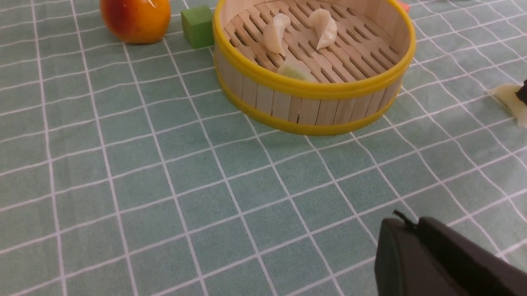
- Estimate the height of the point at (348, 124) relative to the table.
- It's 18 millimetres up.
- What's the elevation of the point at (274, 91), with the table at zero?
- It's 53 millimetres up.
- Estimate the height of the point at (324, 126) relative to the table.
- It's 19 millimetres up.
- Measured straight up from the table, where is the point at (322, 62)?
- Its height is 36 millimetres.
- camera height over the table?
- It's 288 millimetres up.
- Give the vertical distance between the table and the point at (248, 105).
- Its height is 16 millimetres.
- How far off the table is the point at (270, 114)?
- It's 21 millimetres up.
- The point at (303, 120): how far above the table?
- It's 24 millimetres up.
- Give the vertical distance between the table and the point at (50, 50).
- It's 0 millimetres up.
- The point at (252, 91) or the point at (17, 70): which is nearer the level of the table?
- The point at (17, 70) is lower.
